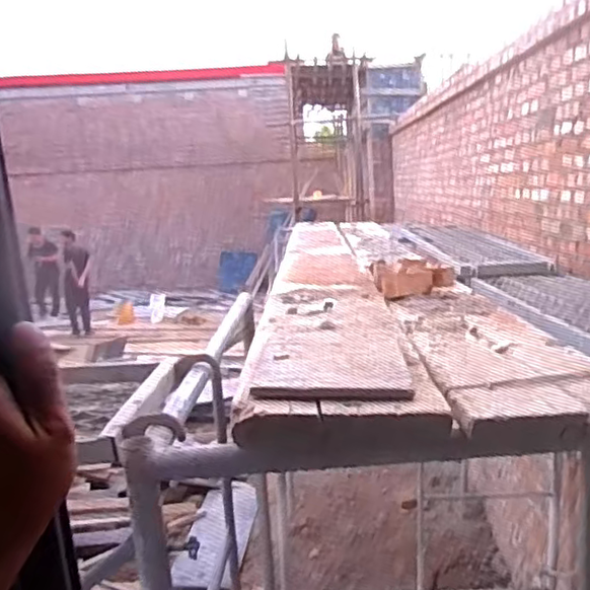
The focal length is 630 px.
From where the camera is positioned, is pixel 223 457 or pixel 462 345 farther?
pixel 462 345

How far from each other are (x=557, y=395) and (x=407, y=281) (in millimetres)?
823

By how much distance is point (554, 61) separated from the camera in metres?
2.539

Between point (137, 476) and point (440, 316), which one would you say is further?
point (440, 316)

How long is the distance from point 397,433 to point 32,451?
1.587 feet

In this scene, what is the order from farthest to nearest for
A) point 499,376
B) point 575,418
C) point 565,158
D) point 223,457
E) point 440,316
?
point 565,158 > point 440,316 > point 499,376 > point 223,457 > point 575,418

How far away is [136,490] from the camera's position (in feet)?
2.711

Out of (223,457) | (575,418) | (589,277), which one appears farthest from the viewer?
(589,277)

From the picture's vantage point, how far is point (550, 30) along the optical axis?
8.021 ft

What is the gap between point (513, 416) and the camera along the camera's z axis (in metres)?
0.745

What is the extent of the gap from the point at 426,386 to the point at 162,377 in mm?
554

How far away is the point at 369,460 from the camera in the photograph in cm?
78.4

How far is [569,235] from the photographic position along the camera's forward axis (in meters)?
2.503

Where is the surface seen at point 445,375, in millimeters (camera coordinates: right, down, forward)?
(227, 122, 927)

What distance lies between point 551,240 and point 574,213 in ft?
0.712

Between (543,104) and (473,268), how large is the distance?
84.0cm

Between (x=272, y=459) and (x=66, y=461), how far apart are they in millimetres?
418

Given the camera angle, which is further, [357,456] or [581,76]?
[581,76]

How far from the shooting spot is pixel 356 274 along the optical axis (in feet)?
6.162

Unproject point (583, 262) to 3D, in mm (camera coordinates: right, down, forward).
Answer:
(1133, -127, 2401)

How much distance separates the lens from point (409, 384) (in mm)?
849

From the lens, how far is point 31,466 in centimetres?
37.6

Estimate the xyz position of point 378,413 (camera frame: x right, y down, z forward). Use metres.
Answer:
(0.103, 0.145, 0.760)
